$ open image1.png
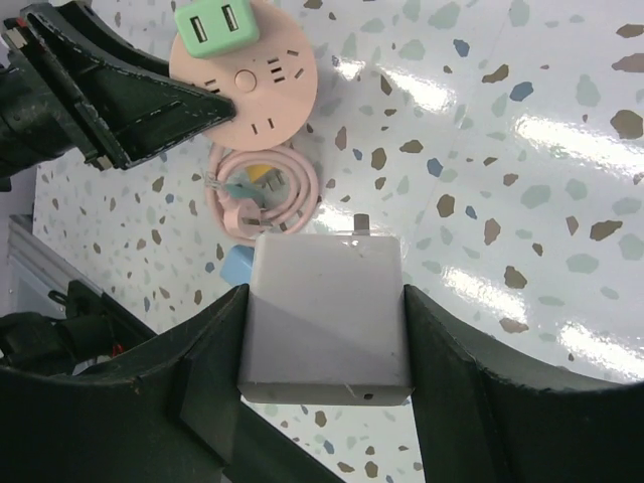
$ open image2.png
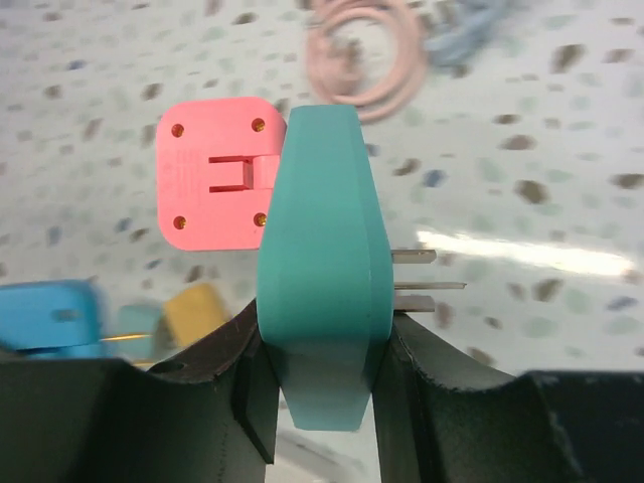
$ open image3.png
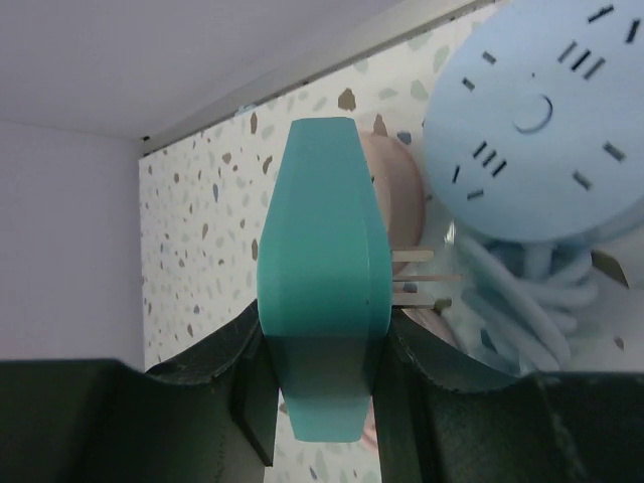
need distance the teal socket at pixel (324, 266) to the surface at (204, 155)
The actual distance between the teal socket at pixel (324, 266) and the surface at (204, 155) is close to 40.8 centimetres.
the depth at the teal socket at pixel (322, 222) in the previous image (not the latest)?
The range from the camera to the teal socket at pixel (322, 222) in the previous image (not the latest) is 9.9 centimetres.
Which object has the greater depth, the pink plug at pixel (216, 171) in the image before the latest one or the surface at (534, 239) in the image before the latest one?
Of the pink plug at pixel (216, 171) in the image before the latest one and the surface at (534, 239) in the image before the latest one, the one farther from the camera is the surface at (534, 239) in the image before the latest one.
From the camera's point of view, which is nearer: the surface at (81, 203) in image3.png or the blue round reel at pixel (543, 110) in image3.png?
The surface at (81, 203) in image3.png and the blue round reel at pixel (543, 110) in image3.png differ in depth, and the closer of them is the blue round reel at pixel (543, 110) in image3.png.
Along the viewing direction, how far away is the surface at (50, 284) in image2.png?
In camera coordinates, the surface at (50, 284) in image2.png has a depth of 15.5 centimetres.
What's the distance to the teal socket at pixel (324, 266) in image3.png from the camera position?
The depth of the teal socket at pixel (324, 266) in image3.png is 8.9 centimetres.
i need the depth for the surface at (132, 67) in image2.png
The camera sees the surface at (132, 67) in image2.png at a depth of 39.8 centimetres.
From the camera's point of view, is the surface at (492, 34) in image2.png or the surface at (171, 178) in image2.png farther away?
Measured from the camera, the farther of the surface at (171, 178) in image2.png and the surface at (492, 34) in image2.png is the surface at (492, 34) in image2.png.
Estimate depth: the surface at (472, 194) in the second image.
The range from the camera to the surface at (472, 194) in the second image is 29.8 centimetres.
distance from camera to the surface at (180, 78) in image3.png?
The distance between the lens and the surface at (180, 78) in image3.png is 38.0 centimetres.
